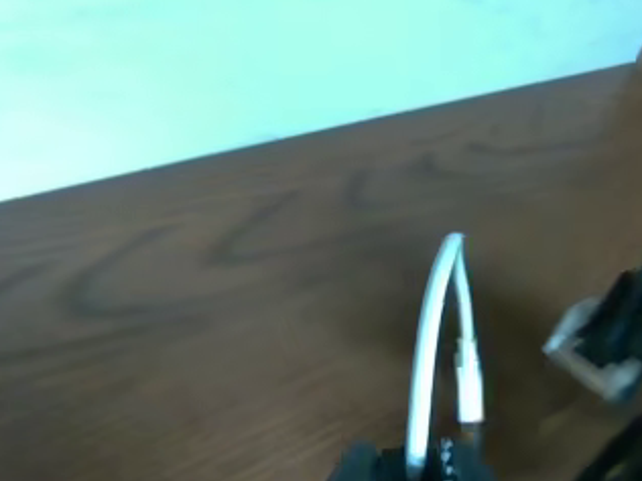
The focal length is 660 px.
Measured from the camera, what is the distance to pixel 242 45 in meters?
0.52

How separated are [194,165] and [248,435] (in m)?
0.25

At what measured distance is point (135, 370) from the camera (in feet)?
1.42

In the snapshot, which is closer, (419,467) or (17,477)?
(419,467)

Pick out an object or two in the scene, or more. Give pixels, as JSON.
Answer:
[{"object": "white cable", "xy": [427, 344]}]

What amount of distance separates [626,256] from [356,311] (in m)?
0.29

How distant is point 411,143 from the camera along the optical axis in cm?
65.7

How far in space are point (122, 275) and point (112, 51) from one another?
0.15 m

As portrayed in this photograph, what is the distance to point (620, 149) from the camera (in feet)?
2.42

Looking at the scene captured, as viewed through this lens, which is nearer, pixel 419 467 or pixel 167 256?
pixel 419 467

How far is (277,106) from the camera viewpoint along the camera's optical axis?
0.58m

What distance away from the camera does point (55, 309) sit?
1.487 feet

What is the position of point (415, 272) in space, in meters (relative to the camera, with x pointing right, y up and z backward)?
(0.079, -0.027, -0.538)

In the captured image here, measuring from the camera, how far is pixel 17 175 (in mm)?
497

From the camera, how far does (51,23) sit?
430mm

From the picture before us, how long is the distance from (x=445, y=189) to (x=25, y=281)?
35.5cm

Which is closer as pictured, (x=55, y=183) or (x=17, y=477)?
(x=17, y=477)

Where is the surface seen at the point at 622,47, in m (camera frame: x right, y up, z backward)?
(0.409, 0.263, -0.849)
